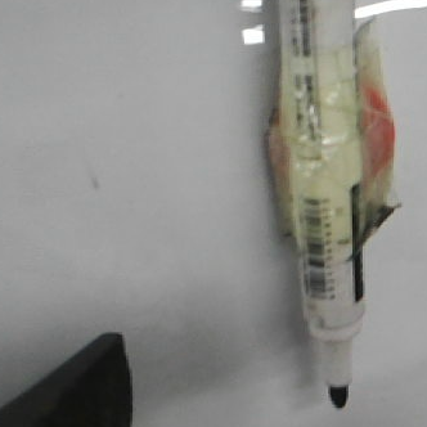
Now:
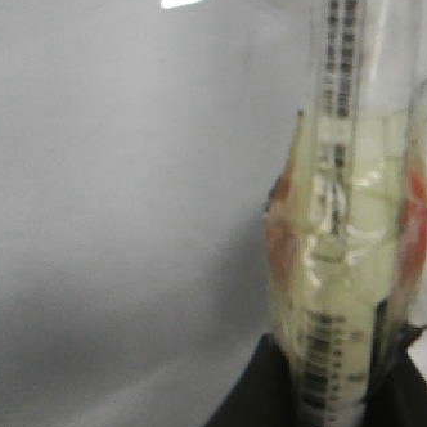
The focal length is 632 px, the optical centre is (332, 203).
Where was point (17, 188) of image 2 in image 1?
[246, 151]
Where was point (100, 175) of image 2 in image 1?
hidden
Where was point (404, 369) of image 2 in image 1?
on the gripper
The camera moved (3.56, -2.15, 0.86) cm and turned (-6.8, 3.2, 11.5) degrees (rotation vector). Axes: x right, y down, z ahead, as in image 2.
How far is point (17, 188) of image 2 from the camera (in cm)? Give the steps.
In image 1: (246, 151)
Lens distortion: small
Without the rotation = (246, 151) rotated by (6.8, -3.2, -11.5) degrees = (192, 96)
Shift in x = 192 − 17 = 175 px
Pixels from centre = 192 − 332 = -140 px
Depth = (focal length × move right − pixels from centre × move ahead) ÷ shift = (632 × 3.56 − (-140) × 0.86) ÷ 175 = (2249.92 − (-120.4)) ÷ 175 = 2370.32 ÷ 175 = 13.5 cm
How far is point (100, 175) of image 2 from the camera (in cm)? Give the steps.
In image 1: hidden, so can't triangulate
Estimated depth ≈ 14.3 cm
